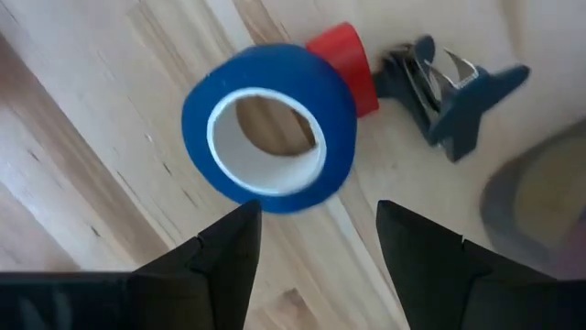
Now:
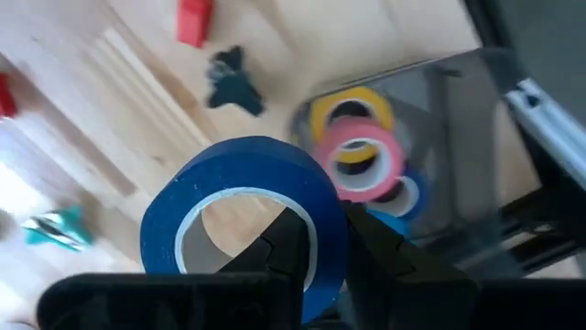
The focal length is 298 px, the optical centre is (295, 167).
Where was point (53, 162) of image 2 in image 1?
[26, 214]
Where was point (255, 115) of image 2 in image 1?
[455, 160]
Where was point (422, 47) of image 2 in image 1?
out of view
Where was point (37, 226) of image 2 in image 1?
out of view
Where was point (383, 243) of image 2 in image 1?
on the gripper
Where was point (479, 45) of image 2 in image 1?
out of view
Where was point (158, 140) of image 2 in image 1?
hidden
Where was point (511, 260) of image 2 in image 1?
out of view
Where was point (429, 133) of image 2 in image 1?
out of view
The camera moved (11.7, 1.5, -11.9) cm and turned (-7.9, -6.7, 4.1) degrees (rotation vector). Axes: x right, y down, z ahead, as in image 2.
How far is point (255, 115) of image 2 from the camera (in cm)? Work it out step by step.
In image 1: (455, 160)
Lens distortion: small
Without the rotation = (455, 160) rotated by (7.9, 6.7, -4.1) degrees = (504, 102)
Shift in x = 504 - 255 = 249 px
Pixels from centre = 504 - 295 = 209 px
Depth = (focal length * move right - pixels from centre * move ahead) / shift = (298 * 11.7 - 209 * (-11.9)) / 249 = (3486.6 - (-2487.1)) / 249 = 5973.7 / 249 = 24.0 cm
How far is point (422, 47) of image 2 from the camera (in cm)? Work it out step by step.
In image 1: out of view, so can't triangulate
Depth by eye ≈ 23.6 cm
